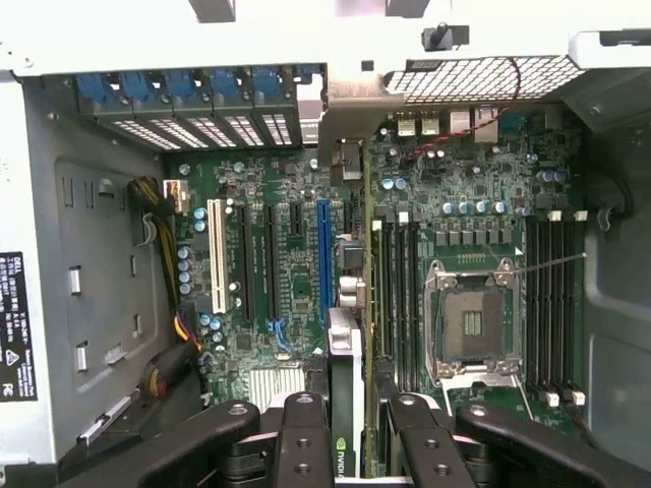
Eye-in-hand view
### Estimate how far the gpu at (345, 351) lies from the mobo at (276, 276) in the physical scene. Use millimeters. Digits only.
180

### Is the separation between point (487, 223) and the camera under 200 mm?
no

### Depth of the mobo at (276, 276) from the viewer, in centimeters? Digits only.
31.0

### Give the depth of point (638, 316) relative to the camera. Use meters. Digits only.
0.269

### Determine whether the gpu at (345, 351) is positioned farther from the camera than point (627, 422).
no

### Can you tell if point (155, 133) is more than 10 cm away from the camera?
yes

